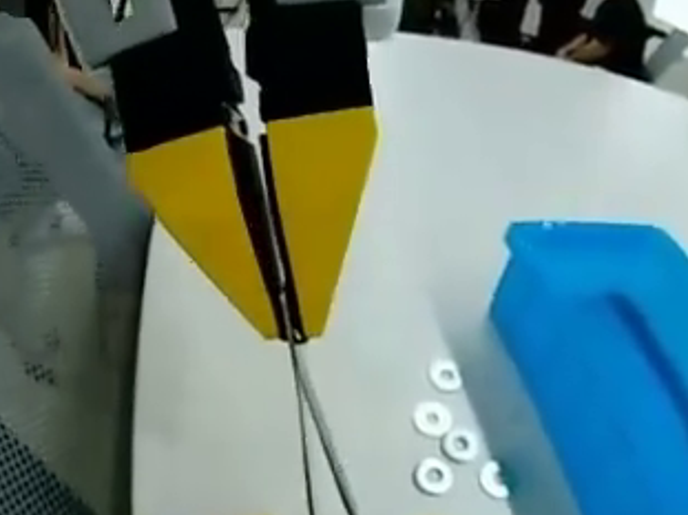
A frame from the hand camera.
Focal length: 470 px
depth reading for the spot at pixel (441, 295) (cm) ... 25
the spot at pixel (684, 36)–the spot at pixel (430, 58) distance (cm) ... 176
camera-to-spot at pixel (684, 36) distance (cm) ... 147
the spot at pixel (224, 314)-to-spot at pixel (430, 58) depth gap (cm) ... 38
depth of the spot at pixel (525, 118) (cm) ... 47
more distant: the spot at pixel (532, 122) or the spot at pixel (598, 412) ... spot at pixel (532, 122)
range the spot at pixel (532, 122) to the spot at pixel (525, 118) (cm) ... 1
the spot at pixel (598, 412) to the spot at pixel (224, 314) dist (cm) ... 17
